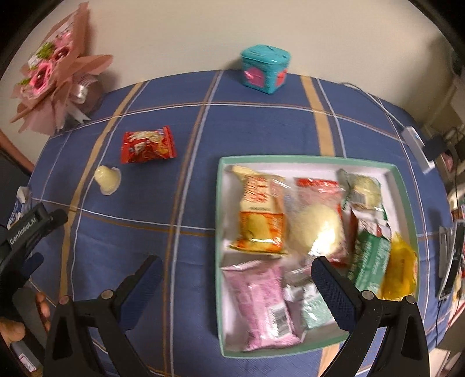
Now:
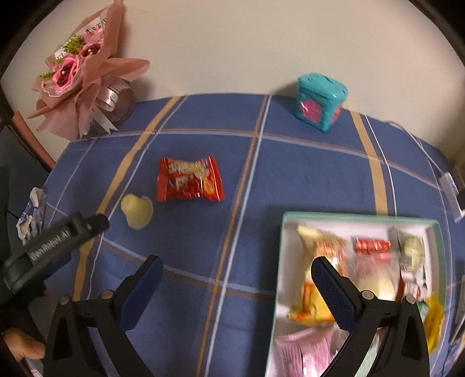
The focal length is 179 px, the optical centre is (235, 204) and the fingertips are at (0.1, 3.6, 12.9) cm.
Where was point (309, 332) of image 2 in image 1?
[255, 263]
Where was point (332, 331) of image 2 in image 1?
[280, 263]
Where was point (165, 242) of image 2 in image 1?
[131, 200]
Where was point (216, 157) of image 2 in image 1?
[170, 126]
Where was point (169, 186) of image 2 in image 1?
[130, 151]
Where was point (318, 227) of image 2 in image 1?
[257, 169]
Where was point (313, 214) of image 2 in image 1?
[247, 156]
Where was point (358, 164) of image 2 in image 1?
[301, 117]
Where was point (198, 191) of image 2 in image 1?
[155, 153]
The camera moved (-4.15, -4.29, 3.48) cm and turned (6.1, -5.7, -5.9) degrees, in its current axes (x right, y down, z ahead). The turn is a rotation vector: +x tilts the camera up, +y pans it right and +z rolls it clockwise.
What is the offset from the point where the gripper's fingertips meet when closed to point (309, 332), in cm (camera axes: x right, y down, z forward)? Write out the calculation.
In image 1: (255, 263)
Lens distortion: too large to triangulate
Depth by eye ≈ 12.7 cm
Right of the camera ≈ 7.1 cm
Down from the camera ≈ 12.2 cm
From the fingertips = (right, down, depth) − fingertips = (7.1, 12.2, 12.7) − (0.1, 3.6, 12.9) = (7.0, 8.6, -0.2) cm
Between the fingers? no
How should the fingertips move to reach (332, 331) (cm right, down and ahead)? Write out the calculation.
In image 1: (280, 263)
Lens distortion: too large to triangulate
Depth by eye ≈ 12.1 cm
Right of the camera ≈ 9.4 cm
Down from the camera ≈ 12.3 cm
From the fingertips = (right, down, depth) − fingertips = (9.4, 12.3, 12.1) − (0.1, 3.6, 12.9) = (9.3, 8.7, -0.8) cm
Between the fingers? no
